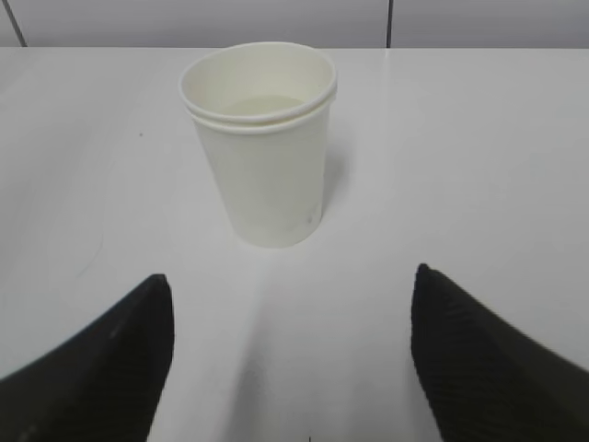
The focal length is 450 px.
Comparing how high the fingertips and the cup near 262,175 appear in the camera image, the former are lower.
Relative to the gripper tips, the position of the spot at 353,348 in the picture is lower.
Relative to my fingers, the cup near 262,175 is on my left.
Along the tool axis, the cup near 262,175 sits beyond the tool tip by 92 mm.
